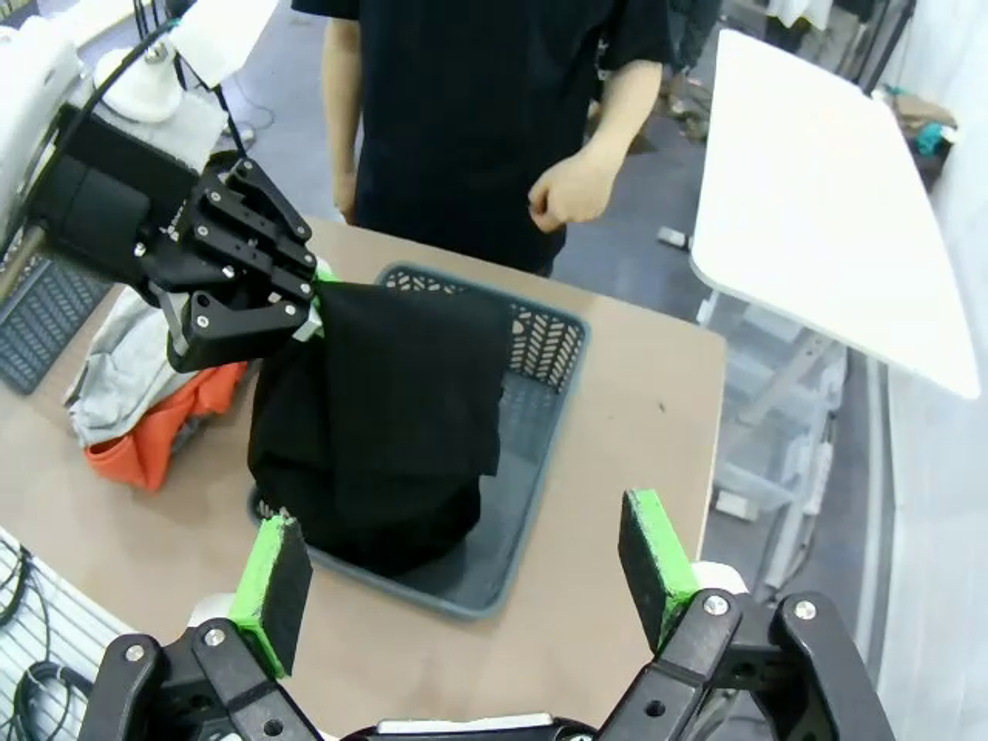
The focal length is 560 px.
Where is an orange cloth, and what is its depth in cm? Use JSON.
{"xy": [131, 459], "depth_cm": 50.1}
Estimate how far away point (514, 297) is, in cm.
55.4
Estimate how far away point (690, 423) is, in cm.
62.9
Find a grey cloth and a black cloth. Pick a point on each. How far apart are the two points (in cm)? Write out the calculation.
Grey cloth: pixel (125, 377), depth ≈ 52.5 cm
Black cloth: pixel (375, 440), depth ≈ 28.1 cm
Offset in the image plane ≈ 34.5 cm
Depth offset = 52.5 − 28.1 = 24.4 cm
Straight-line distance = √(offset in the image plane² + depth offset²) = √(34.5² + 24.4²) = 42.3 cm
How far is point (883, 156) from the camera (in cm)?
107.7
